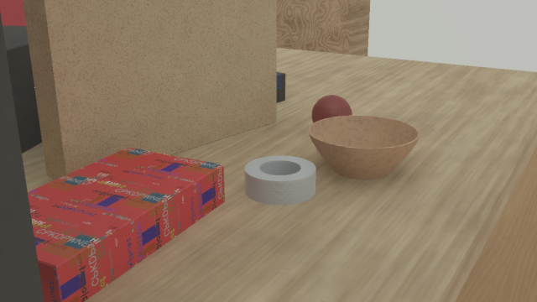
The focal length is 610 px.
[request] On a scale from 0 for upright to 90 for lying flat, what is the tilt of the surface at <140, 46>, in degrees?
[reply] 0
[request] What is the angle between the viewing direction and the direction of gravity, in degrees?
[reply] 71
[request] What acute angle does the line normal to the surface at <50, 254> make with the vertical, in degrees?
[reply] 0
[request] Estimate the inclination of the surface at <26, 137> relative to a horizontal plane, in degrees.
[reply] 90
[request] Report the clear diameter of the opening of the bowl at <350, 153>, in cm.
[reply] 8.8
